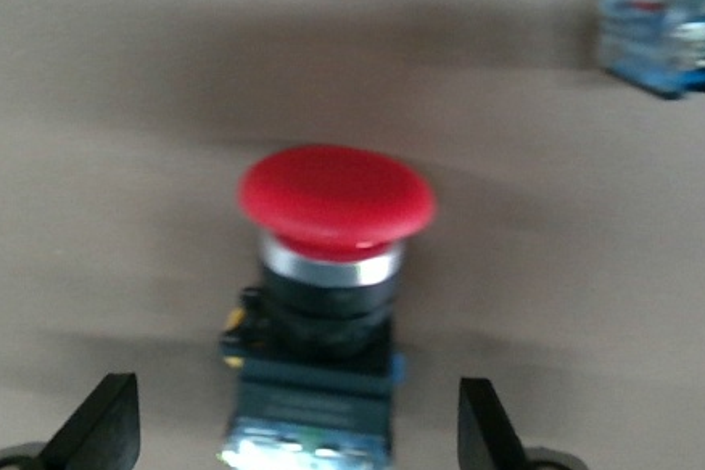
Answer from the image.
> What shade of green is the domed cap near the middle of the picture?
Red
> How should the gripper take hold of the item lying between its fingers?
Close gently on the dark body so the top isn't pressed down.
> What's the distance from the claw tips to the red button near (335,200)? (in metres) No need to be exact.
Around 0.07 metres.
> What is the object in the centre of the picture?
A mushroom-head push button
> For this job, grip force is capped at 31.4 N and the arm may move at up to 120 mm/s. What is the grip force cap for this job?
31.4 N
